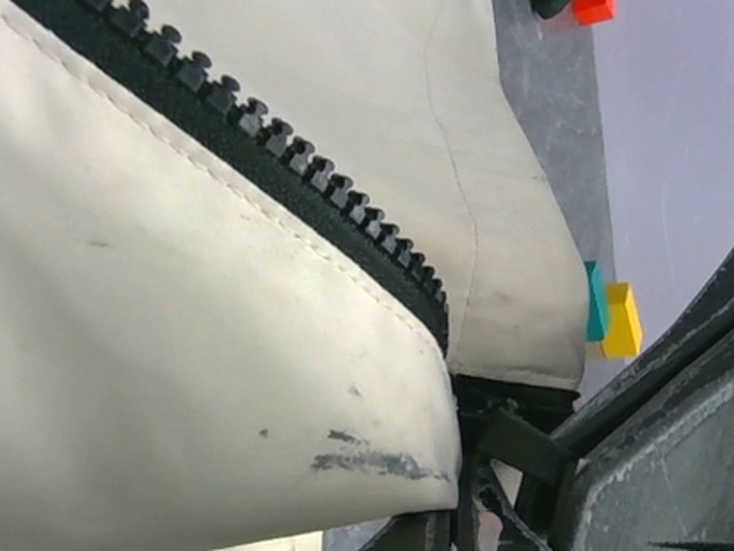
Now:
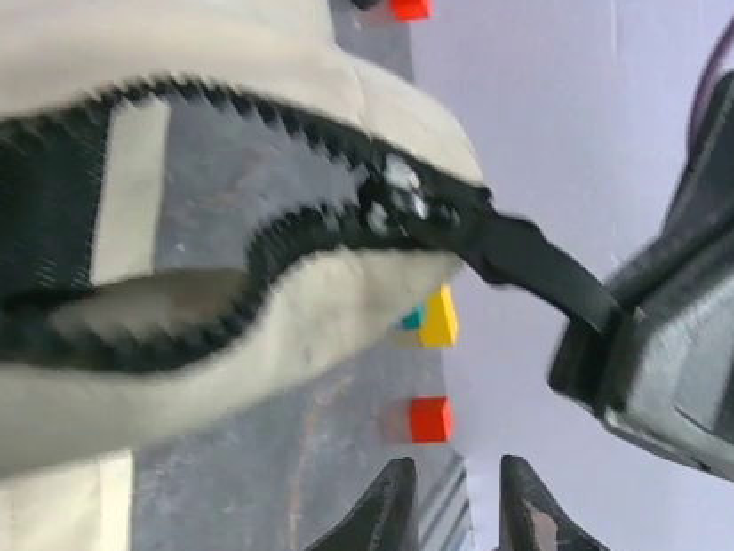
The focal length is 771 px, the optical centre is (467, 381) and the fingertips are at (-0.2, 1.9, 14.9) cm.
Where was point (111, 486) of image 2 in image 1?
[303, 548]
